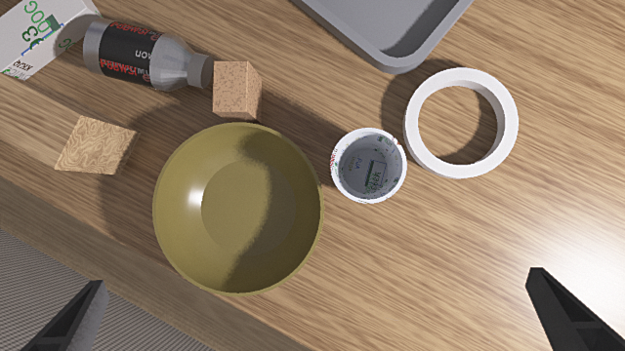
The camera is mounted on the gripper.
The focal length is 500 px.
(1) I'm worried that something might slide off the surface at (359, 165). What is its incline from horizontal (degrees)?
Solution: 0
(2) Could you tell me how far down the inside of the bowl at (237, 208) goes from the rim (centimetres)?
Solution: 5
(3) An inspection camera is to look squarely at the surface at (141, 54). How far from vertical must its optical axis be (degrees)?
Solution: 5
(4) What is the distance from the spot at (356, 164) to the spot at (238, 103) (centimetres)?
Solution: 12
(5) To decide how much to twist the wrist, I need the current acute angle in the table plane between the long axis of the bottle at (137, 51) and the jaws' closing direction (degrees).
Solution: 16
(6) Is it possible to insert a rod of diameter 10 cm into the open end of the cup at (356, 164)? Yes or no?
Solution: no
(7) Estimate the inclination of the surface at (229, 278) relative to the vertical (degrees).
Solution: 32
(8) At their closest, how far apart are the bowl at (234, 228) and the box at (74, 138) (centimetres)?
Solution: 5
